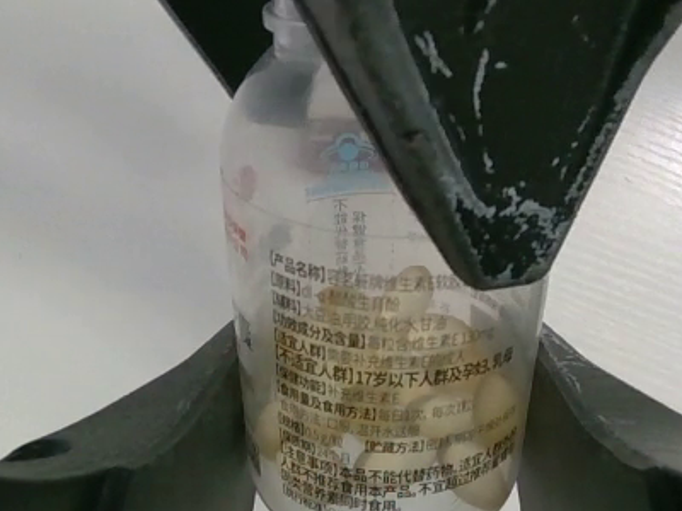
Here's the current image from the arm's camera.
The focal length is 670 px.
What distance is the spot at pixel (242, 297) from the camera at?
10.4 cm
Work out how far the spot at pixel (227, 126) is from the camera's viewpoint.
10.1 cm
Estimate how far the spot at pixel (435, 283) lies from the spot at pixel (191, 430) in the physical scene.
3.9 cm
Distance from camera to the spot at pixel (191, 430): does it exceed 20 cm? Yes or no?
No
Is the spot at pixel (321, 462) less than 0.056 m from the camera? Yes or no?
No
